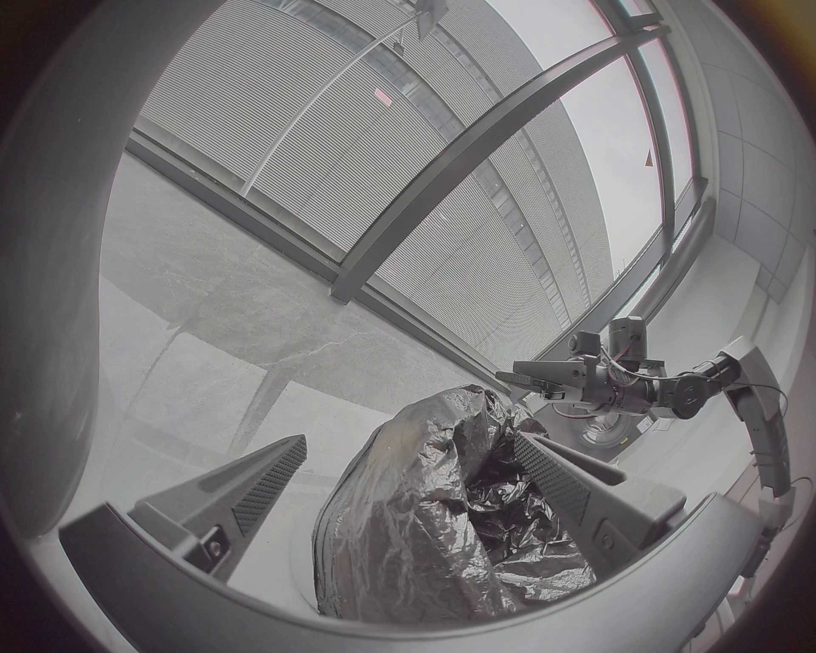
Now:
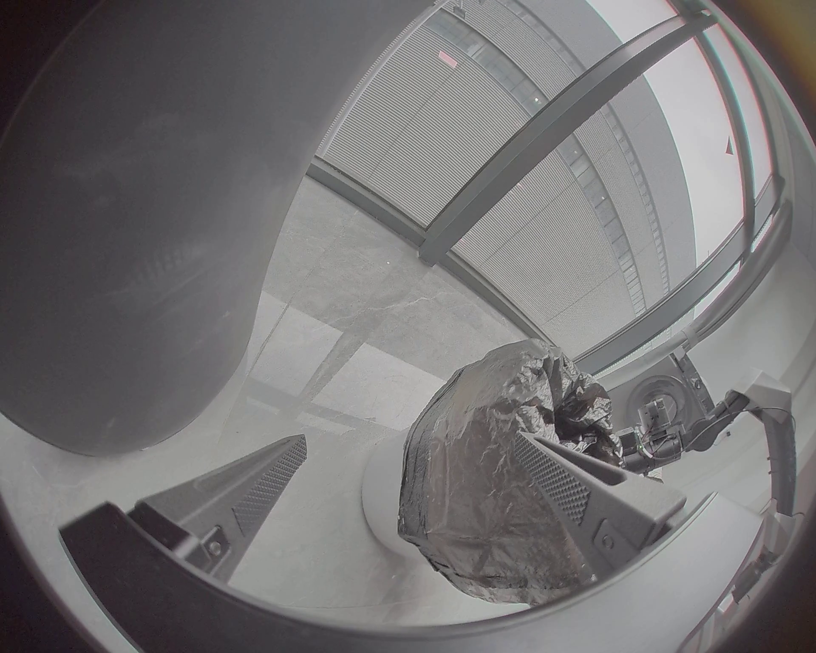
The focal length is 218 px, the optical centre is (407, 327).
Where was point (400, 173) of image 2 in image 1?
[311, 203]
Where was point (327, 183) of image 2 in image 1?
[230, 214]
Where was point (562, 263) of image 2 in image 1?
[485, 289]
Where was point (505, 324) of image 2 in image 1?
[432, 357]
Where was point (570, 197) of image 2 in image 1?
[489, 222]
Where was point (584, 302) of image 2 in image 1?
[511, 323]
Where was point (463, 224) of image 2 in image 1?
[377, 256]
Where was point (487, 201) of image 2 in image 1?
[401, 230]
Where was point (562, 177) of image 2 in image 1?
[481, 203]
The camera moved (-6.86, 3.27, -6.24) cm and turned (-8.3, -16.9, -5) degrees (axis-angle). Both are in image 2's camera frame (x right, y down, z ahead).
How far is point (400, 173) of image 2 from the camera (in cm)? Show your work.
Same point in image 1: (311, 203)
Lens distortion: too large to triangulate
Depth by eye ≈ 68.5 cm
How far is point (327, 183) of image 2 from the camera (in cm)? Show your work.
Same point in image 1: (230, 214)
Lens distortion: too large to triangulate
Depth by eye ≈ 64.3 cm
